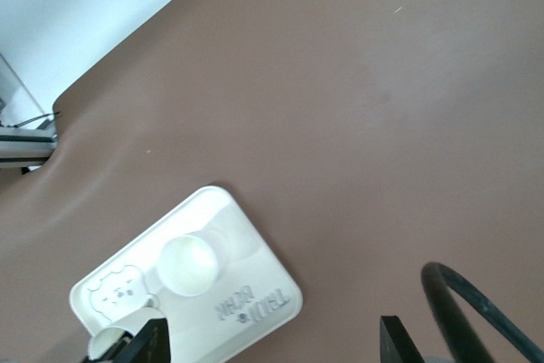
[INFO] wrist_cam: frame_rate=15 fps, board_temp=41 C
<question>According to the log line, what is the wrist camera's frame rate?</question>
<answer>15 fps</answer>
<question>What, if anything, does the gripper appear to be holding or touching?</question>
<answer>One of its dark fingers appears to be at a white cup near the bottom left edge.</answer>
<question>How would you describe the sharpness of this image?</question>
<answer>Slightly soft and grainy</answer>
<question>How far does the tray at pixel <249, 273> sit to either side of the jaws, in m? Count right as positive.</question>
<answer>-0.054</answer>
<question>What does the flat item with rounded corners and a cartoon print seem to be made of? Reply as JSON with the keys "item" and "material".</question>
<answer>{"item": "tray", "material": "plastic"}</answer>
